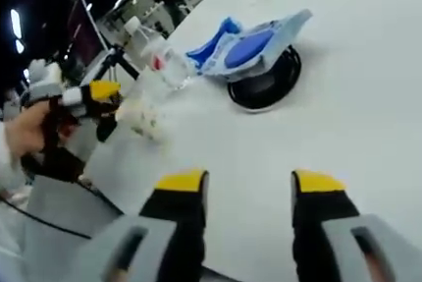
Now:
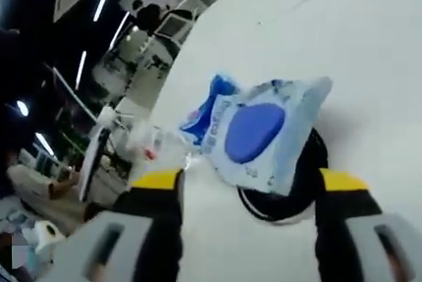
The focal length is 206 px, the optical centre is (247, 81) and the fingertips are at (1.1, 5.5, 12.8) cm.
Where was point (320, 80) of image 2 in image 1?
[302, 10]
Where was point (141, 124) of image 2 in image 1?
[159, 37]
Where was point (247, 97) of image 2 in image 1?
[248, 33]
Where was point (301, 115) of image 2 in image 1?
[286, 30]
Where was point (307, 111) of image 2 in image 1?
[291, 28]
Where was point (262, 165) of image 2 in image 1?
[250, 62]
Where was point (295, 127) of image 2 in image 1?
[280, 36]
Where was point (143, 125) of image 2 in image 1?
[161, 39]
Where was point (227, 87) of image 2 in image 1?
[233, 28]
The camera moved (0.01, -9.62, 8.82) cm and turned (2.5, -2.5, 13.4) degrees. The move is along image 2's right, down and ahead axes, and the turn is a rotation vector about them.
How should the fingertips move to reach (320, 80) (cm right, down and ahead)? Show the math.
Match in image 1: (302, 10)
Lens distortion: too large to triangulate
Depth by eye ≈ 16.7 cm
Right of the camera ≈ 6.2 cm
Down from the camera ≈ -0.1 cm
Offset = (right, down, depth) - fingertips = (6.2, -0.1, 16.7) - (1.1, 5.5, 12.8) = (5.1, -5.6, 3.9) cm
Would closing now pinch that exact spot? no
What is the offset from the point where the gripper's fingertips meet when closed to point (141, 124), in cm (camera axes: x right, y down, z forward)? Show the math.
Match in image 1: (159, 37)
Lens distortion: too large to triangulate
Depth by eye ≈ 29.6 cm
Right of the camera ≈ -17.0 cm
Down from the camera ≈ 6.9 cm
Offset = (right, down, depth) - fingertips = (-17.0, 6.9, 29.6) - (1.1, 5.5, 12.8) = (-18.1, 1.4, 16.8) cm
Would closing now pinch that exact spot? no
